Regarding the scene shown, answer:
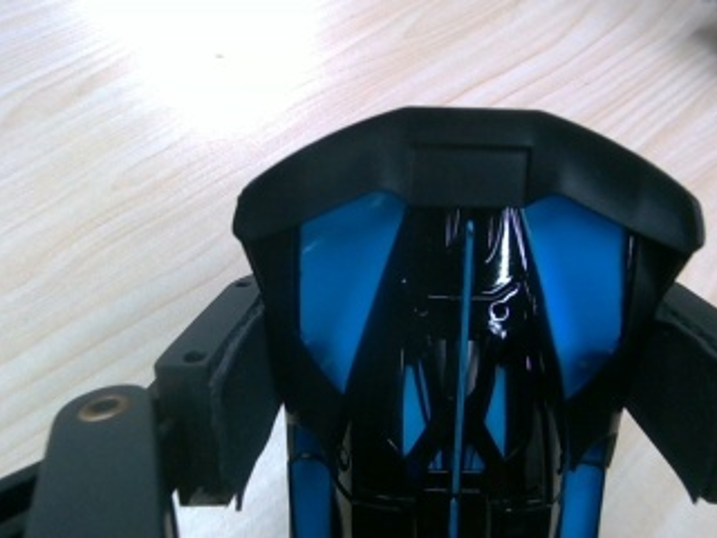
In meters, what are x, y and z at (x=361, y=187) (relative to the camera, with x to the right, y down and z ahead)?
(0.001, -0.011, 0.068)

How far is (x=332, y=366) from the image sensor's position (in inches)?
3.19

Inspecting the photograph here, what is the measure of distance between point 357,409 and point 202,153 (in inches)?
7.00

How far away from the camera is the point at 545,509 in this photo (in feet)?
0.26

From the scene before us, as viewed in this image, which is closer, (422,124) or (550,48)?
(422,124)

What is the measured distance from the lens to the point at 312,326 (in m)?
0.08

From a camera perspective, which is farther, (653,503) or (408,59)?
(408,59)

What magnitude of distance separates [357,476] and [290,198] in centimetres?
4.9

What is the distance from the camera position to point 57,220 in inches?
8.31

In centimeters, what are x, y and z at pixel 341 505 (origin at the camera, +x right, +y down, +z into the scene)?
(-0.3, 4.2, 8.6)

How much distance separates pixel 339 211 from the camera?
73 mm

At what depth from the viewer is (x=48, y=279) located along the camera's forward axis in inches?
7.83

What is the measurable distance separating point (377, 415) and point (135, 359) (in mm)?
132

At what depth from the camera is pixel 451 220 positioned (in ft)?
0.23

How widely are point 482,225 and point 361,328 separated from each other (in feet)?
0.08

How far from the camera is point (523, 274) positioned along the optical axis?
7.1cm

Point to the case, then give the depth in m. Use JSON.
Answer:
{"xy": [464, 326], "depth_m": 0.075}

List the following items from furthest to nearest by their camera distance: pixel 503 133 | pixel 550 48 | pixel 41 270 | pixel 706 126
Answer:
1. pixel 550 48
2. pixel 706 126
3. pixel 41 270
4. pixel 503 133
